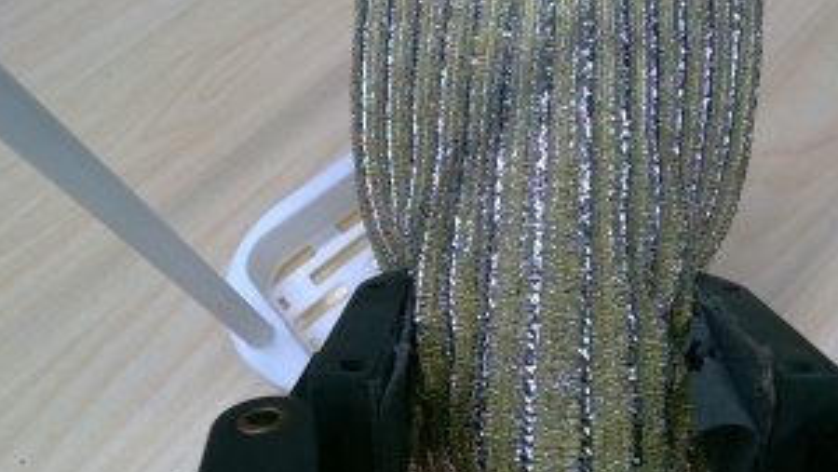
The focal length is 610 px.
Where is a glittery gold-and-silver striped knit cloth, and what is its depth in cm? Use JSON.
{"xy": [557, 65], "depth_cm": 8.3}
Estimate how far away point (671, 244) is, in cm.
8.8
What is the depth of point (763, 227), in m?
0.183
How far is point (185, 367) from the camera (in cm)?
18.3
